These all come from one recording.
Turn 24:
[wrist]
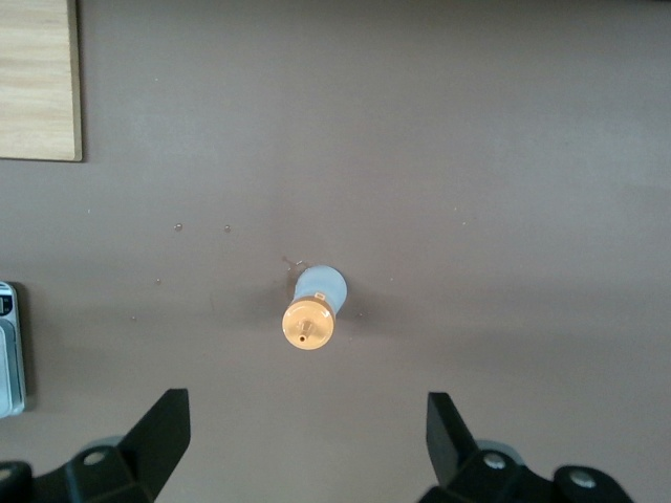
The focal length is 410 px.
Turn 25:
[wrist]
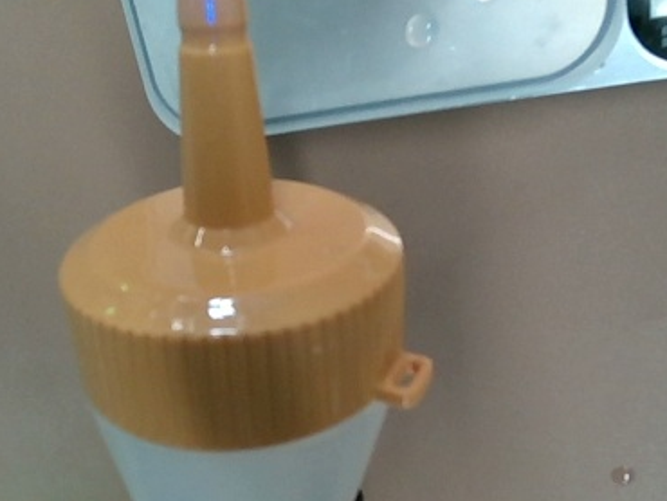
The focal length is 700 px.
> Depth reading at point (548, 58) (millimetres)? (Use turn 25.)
Approximately 199 mm.
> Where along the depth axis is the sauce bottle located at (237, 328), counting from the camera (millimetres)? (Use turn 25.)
Approximately 87 mm.
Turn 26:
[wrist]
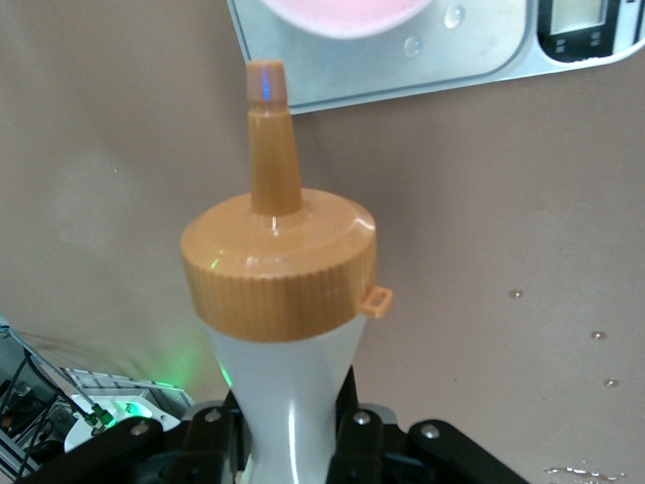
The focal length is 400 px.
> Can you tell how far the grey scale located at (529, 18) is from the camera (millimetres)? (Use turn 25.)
Approximately 196 mm.
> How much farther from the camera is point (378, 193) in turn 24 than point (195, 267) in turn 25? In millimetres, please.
453 mm.
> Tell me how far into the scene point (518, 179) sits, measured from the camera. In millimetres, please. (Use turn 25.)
Approximately 250 mm.
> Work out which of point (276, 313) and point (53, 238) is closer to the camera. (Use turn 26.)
Point (276, 313).
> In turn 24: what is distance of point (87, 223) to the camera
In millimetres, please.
Approximately 574 mm.
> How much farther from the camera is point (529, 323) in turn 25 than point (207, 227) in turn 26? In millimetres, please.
166 mm.
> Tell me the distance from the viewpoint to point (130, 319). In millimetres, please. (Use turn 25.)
Approximately 89 mm.
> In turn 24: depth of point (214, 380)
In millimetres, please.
Approximately 600 mm.
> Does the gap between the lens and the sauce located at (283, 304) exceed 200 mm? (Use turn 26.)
No.
